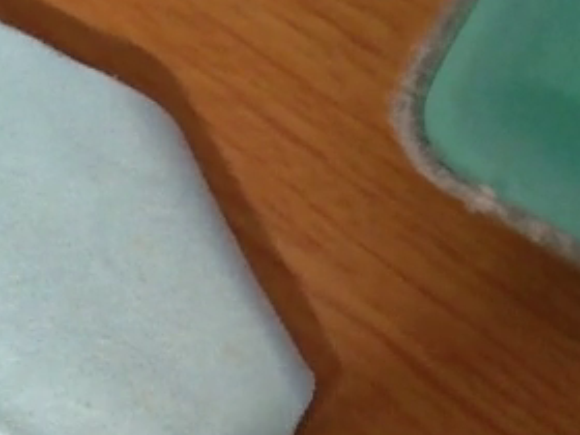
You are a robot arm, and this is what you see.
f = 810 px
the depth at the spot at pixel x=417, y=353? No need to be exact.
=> About 10 cm
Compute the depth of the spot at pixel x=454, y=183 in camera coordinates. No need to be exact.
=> About 8 cm
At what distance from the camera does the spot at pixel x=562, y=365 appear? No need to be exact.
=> About 9 cm
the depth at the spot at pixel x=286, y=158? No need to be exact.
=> About 10 cm
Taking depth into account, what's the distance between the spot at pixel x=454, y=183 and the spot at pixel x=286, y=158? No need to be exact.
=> About 3 cm
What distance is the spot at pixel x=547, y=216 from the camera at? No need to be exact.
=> About 8 cm
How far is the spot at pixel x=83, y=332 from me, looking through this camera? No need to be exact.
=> About 10 cm
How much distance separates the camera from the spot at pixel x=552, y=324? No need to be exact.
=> About 9 cm
